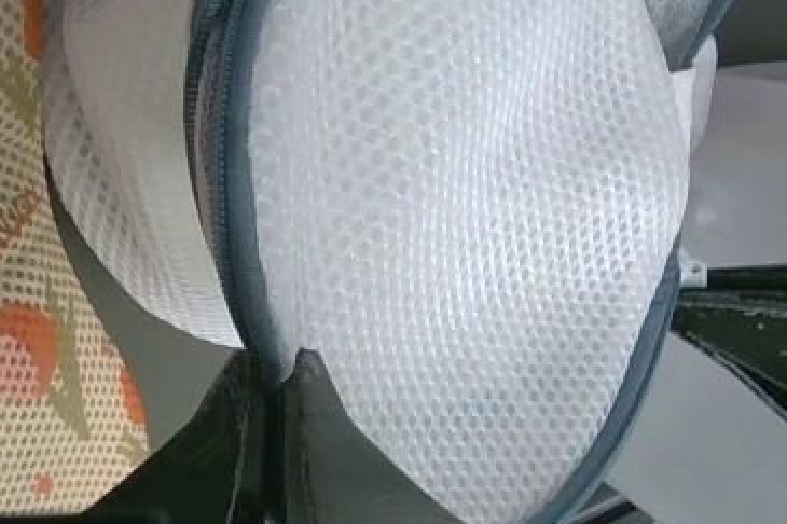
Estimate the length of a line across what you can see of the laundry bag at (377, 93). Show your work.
True size ≈ 15.5 cm
Edge pixels: (47, 12), (687, 170)
Size in pixels = √((687 - 47)² + (170 - 12)²) = 659 px
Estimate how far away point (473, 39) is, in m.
0.164
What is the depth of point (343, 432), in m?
0.104
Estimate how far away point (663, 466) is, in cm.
43.4
